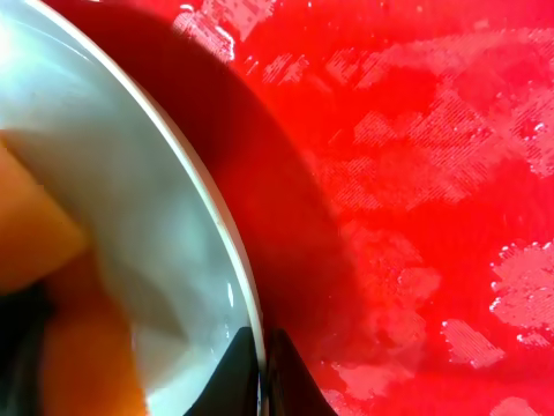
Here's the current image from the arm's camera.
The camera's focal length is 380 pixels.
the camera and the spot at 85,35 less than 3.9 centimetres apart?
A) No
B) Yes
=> A) No
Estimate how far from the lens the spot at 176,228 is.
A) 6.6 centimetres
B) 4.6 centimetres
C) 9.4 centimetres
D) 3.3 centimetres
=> C) 9.4 centimetres
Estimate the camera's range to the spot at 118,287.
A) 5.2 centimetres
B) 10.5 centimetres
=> B) 10.5 centimetres
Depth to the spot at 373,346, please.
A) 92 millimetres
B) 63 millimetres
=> A) 92 millimetres
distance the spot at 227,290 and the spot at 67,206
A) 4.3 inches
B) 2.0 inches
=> B) 2.0 inches
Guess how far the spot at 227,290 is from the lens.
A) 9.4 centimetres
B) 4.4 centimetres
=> A) 9.4 centimetres
